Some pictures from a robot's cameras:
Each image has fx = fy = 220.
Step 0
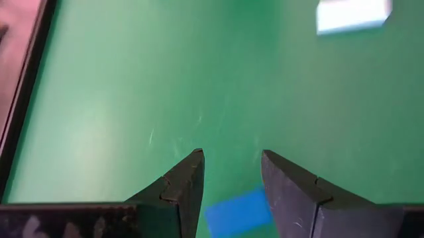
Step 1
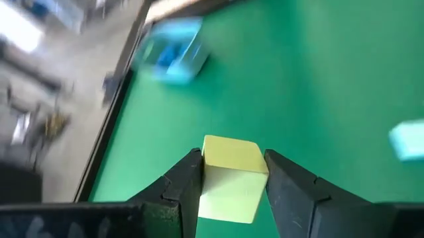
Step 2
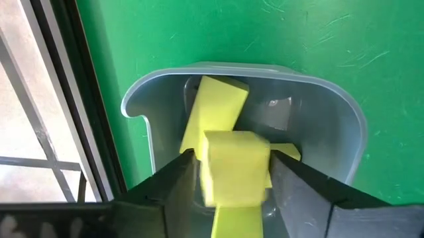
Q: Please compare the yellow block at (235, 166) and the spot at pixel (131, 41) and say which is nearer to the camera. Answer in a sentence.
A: It's the yellow block at (235, 166).
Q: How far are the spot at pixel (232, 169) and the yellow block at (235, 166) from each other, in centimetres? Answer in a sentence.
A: I'd say 0.2 cm.
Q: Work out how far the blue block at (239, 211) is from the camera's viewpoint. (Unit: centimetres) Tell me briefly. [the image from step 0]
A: Maybe 19.3 cm.
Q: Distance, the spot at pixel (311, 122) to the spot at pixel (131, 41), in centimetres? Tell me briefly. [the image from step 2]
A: Close to 13.1 cm.
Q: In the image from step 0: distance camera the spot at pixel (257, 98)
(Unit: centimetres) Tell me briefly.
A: Approximately 24.5 cm.
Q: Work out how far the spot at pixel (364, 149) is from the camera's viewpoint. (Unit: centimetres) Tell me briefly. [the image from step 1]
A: Approximately 21.8 cm.
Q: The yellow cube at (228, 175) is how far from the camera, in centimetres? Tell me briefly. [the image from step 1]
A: About 8.9 cm from the camera.
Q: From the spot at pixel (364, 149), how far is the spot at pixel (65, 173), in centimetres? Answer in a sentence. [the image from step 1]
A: They're about 264.3 cm apart.
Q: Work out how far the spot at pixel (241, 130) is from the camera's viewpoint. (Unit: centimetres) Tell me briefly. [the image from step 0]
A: 24.2 cm.
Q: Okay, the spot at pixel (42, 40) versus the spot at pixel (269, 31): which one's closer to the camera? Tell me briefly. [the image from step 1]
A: Should be the spot at pixel (269, 31).
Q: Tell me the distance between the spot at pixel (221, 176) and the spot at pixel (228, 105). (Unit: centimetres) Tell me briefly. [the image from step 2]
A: approx 4.9 cm
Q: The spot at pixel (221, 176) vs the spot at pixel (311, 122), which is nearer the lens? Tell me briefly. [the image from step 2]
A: Looks like the spot at pixel (221, 176).
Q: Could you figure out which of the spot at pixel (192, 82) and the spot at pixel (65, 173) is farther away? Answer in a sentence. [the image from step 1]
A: I think the spot at pixel (65, 173).
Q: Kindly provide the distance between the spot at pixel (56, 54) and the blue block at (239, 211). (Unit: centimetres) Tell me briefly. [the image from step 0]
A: Straight line: 42.9 cm.
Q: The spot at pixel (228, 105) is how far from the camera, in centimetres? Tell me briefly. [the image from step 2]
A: Somewhere near 13.2 cm.
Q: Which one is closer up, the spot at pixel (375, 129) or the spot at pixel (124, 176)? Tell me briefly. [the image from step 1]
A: The spot at pixel (375, 129), I think.
